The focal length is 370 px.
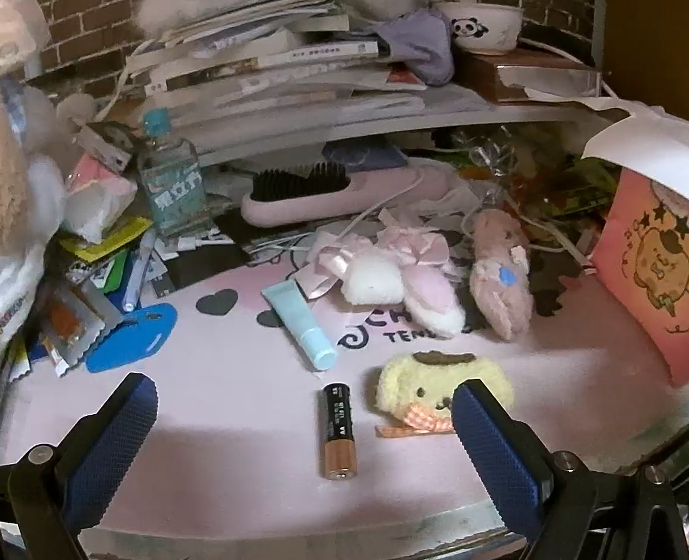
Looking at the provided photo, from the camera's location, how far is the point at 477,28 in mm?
325

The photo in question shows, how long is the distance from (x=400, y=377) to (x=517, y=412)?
75 millimetres

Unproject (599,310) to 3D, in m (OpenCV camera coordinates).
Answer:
(0.203, 0.024, 0.241)

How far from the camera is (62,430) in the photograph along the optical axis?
15.1cm

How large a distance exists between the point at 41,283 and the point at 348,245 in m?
0.246

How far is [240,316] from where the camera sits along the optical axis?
23.3 cm

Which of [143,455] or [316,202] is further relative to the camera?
[316,202]

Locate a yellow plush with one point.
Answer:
[441,389]

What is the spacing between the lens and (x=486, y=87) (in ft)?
1.146

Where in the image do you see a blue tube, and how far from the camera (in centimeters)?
[301,323], 21.3 centimeters

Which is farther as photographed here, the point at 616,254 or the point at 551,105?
the point at 551,105

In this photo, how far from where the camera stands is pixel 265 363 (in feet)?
0.672

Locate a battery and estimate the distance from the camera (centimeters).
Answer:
[337,433], 16.0 centimeters

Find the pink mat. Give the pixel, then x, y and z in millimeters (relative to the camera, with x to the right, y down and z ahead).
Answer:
(241,467), at (-47, 90, 155)

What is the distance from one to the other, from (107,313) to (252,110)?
8.88 inches

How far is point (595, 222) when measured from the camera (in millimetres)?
336

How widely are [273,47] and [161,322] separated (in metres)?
0.286

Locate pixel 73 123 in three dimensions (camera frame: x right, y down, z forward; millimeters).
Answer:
(-333, -199, 339)

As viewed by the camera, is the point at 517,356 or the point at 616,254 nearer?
the point at 517,356

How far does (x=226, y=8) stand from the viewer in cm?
31.5

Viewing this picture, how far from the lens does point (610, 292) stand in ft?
0.832
